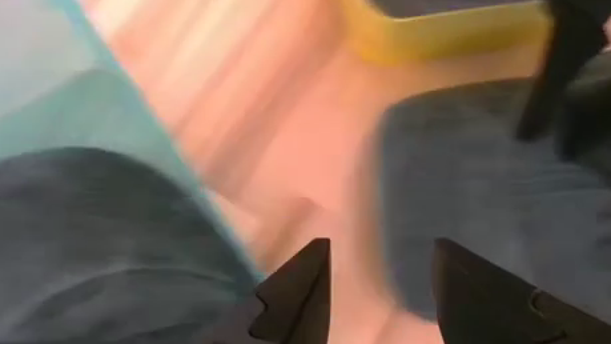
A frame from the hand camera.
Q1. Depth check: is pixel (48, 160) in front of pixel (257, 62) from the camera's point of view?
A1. Yes.

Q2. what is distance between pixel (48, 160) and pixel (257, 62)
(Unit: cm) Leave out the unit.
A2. 12.7

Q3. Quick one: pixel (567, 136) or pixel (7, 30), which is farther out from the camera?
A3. pixel (7, 30)

